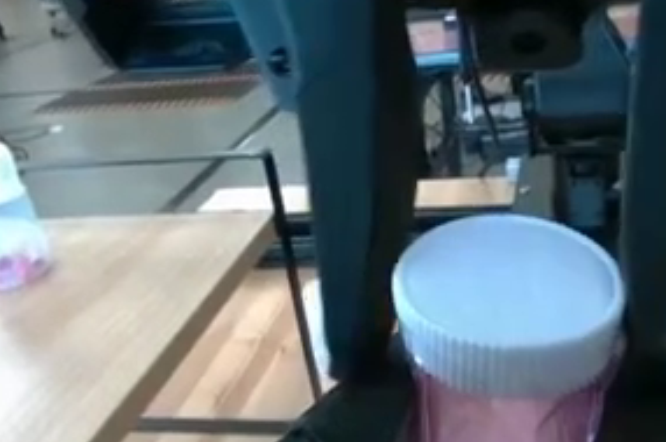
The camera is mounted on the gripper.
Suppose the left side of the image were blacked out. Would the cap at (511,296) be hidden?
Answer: no
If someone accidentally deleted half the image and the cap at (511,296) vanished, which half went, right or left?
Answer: right
